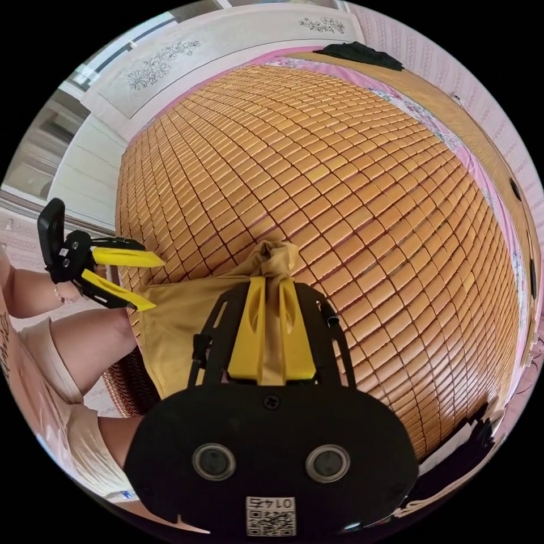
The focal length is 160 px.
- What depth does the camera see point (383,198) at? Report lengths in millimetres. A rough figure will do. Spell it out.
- One hundred eighty-one millimetres
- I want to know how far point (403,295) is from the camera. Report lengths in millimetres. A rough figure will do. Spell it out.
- One hundred sixty-six millimetres
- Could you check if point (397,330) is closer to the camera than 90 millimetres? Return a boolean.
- False
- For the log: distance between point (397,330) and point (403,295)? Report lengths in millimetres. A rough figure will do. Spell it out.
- Forty-six millimetres
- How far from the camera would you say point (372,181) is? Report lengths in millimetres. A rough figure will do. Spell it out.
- One hundred eighty-eight millimetres
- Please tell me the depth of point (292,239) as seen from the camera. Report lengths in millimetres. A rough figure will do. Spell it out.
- Two hundred eight millimetres
